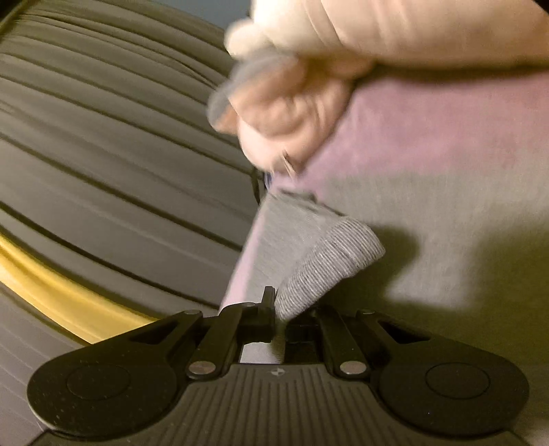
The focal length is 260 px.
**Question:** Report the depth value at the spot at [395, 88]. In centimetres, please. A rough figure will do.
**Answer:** 21 cm.

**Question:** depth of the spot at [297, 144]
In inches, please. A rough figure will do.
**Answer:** 12 in.

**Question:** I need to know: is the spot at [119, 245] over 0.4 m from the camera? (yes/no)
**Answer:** Yes.

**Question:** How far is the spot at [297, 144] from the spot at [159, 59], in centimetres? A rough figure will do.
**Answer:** 129 cm.

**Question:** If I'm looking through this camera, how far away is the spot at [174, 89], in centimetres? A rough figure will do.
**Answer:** 109 cm.

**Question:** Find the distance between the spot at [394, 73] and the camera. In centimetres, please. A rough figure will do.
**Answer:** 22 cm.

